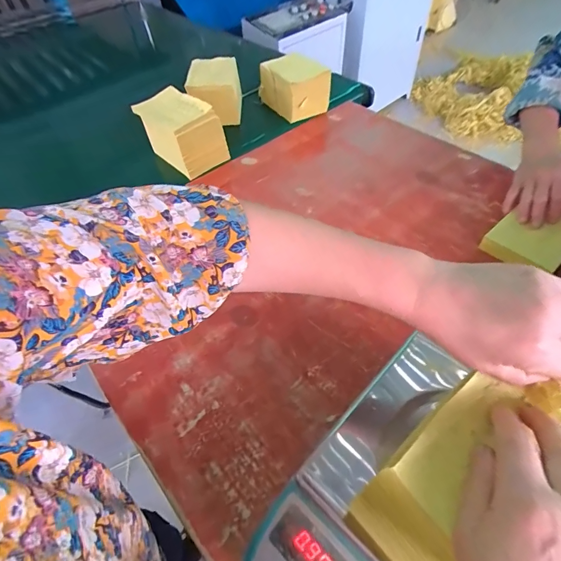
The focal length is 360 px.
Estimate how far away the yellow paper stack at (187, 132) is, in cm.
84.7
